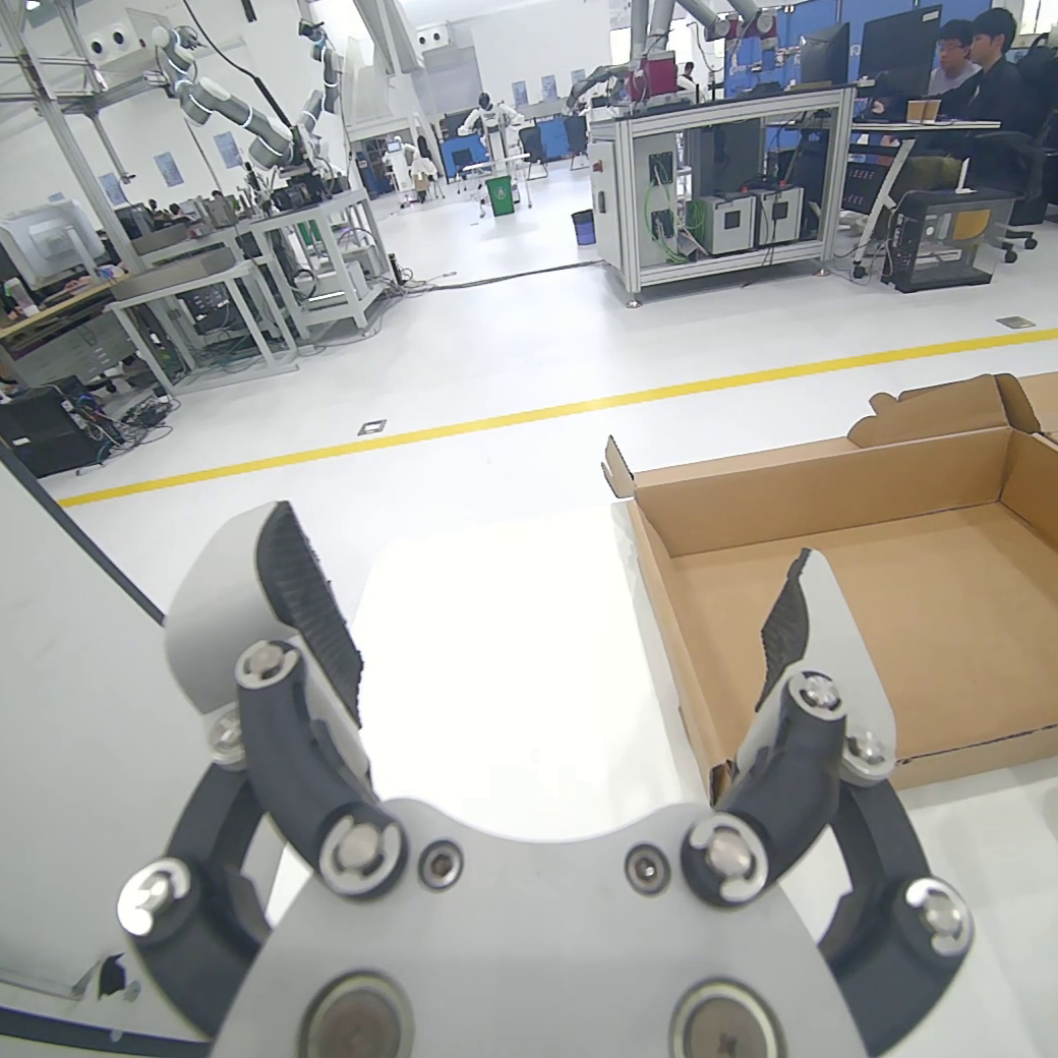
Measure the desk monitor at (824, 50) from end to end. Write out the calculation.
True size ≈ 26.1 cm
Edges: (824, 28), (824, 81)
Size in pixels = 81 - 28 = 53 px
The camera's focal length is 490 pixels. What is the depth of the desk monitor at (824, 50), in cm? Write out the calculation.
Distance = focal length * true size / size in pixels = 490 * 26.1 / 53 = 241.3 cm
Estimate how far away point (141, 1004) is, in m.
0.33
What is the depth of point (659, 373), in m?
2.21
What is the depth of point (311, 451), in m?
2.24
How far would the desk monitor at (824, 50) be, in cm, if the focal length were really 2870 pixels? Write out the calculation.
Distance = focal length * true size / size in pixels = 2870 * 26.1 / 53 = 1413.3 cm
